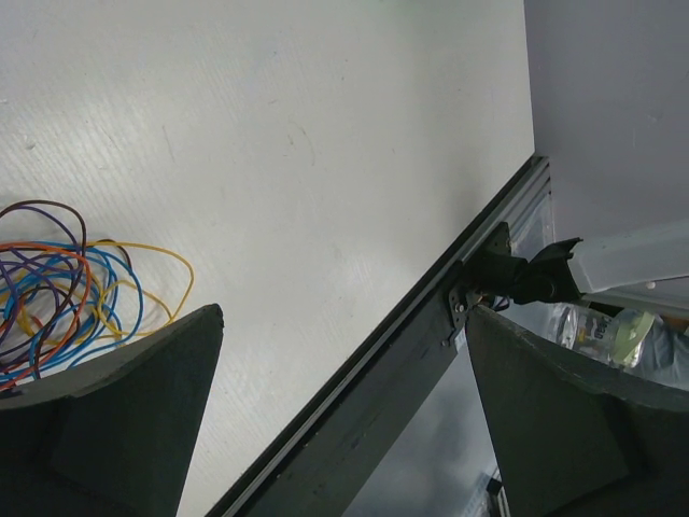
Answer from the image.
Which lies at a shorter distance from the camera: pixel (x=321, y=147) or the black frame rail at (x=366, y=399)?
pixel (x=321, y=147)
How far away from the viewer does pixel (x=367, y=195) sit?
0.438 m
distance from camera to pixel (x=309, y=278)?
0.397 m
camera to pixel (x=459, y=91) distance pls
0.532 m
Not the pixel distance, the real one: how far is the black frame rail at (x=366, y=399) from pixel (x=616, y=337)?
0.678 m
